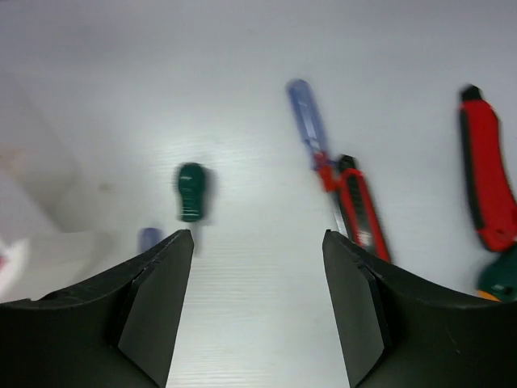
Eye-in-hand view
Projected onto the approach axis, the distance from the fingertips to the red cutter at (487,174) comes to 12 centimetres.
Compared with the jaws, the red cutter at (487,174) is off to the right.
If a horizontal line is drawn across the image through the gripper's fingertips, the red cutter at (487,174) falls above it.
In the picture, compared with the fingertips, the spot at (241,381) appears lower.
